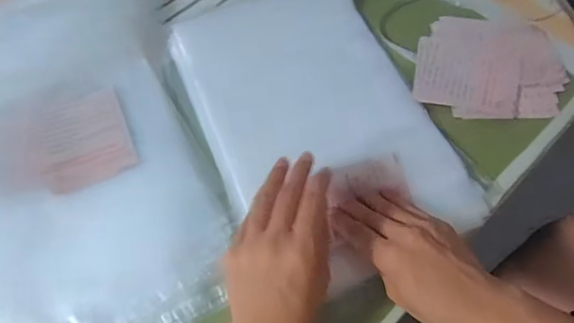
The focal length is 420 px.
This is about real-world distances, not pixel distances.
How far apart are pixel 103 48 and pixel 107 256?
22.0cm

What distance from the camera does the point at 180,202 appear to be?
406mm

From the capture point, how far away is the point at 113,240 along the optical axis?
396 millimetres

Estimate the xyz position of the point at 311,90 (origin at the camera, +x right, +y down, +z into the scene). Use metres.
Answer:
(0.029, -0.076, 0.455)

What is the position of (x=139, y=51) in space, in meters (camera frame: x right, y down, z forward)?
(-0.156, -0.118, 0.477)

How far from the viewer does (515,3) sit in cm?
46.5

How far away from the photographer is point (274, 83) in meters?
0.459

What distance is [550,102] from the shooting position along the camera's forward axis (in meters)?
0.400

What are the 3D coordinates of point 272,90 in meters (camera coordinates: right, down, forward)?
(-0.013, -0.076, 0.456)

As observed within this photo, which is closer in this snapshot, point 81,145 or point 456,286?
point 456,286

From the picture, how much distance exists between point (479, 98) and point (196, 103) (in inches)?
11.55

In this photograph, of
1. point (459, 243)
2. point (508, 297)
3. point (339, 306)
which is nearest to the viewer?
point (508, 297)

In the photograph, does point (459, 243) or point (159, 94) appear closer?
point (459, 243)

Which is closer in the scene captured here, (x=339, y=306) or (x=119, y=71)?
(x=339, y=306)

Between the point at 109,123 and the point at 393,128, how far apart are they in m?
0.290

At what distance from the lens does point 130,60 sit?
1.548 ft

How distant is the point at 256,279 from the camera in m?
0.280

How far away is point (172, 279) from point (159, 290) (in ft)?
0.047

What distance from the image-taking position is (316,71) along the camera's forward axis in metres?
0.460

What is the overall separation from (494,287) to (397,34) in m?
0.301

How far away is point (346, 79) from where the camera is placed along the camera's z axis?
0.452 m

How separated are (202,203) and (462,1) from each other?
0.374m

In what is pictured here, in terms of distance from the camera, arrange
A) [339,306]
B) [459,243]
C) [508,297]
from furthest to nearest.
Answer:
[339,306] > [459,243] > [508,297]
